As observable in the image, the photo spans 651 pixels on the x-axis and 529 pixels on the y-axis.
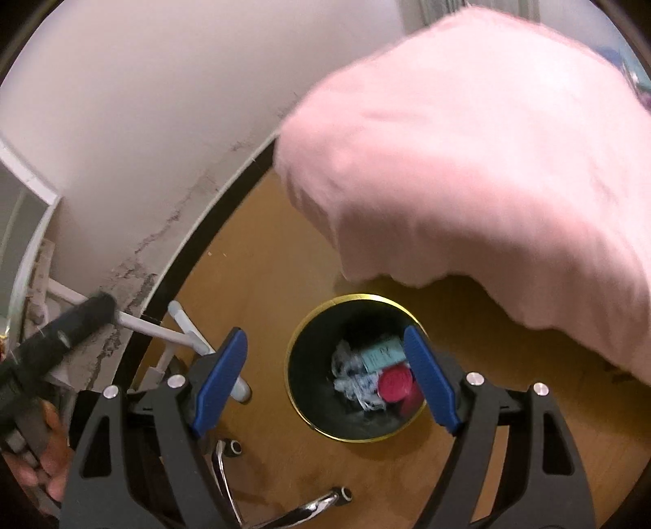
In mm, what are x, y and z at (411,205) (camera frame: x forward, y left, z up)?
(259, -93, 68)

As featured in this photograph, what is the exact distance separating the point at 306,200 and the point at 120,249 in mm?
736

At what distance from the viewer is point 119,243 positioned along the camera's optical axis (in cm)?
64.6

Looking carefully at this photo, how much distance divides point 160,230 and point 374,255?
79.7 cm

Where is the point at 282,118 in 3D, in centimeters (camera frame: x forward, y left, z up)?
(98.0, 19.9, 67.1)

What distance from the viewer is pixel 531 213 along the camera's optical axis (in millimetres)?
188

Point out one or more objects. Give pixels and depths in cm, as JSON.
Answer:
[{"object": "teal cigarette box", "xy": [383, 352], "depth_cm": 52.6}, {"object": "pink blanket", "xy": [488, 143], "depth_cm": 25.1}, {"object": "red cup lid", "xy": [395, 383], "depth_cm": 49.7}, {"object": "dark baseboard", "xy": [195, 232], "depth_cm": 89.1}]

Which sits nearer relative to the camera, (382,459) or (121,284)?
(382,459)

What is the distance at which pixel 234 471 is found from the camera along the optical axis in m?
0.54

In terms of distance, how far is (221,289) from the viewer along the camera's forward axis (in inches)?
32.91

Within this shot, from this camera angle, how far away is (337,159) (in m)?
0.32

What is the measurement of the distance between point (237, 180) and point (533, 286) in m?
1.02

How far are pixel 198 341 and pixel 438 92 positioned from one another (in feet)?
3.01

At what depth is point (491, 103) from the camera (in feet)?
0.96

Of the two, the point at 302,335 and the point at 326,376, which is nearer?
the point at 302,335

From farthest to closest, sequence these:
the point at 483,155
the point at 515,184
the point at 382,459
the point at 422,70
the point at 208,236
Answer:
the point at 208,236
the point at 382,459
the point at 422,70
the point at 483,155
the point at 515,184

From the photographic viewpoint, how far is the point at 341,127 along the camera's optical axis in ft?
1.09

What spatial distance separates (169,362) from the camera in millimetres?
658
